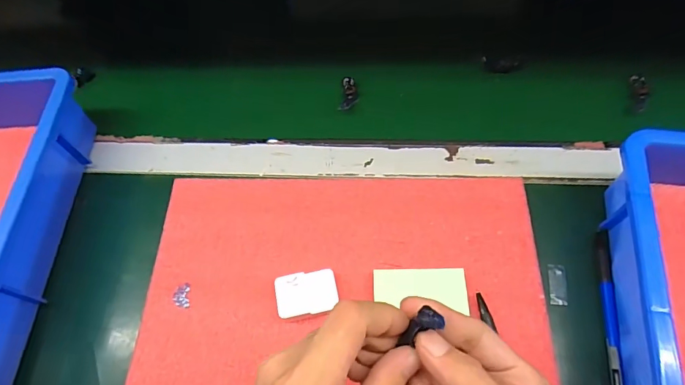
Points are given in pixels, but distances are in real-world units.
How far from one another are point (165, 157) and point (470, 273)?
0.337 metres

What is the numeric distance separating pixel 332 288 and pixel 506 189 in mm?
190

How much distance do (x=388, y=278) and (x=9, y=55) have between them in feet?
4.706

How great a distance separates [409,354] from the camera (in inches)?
8.82

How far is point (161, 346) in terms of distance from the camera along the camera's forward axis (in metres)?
0.356

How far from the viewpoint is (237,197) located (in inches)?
16.48

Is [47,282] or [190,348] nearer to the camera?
[190,348]

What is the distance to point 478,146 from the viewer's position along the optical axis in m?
0.427

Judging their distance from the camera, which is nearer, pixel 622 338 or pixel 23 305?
pixel 622 338

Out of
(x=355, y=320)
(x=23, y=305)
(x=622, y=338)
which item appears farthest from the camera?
(x=23, y=305)

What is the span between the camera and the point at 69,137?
413 mm

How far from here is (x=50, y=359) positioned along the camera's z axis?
1.255 ft

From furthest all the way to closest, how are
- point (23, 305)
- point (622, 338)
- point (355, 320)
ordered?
point (23, 305), point (622, 338), point (355, 320)

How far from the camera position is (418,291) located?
1.154ft

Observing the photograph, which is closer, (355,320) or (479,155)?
(355,320)

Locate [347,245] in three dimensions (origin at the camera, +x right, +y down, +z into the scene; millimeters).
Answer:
(4, 49, 384)

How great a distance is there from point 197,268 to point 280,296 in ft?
0.302

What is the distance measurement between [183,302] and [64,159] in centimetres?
18.7

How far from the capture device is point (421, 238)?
383 mm

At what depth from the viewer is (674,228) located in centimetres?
35.2

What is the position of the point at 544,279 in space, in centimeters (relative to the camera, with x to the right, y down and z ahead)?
(17.5, 7.5, 36.0)

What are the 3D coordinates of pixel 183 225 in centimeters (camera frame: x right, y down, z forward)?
(-15.5, 3.2, 40.6)

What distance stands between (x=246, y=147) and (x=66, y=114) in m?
0.175
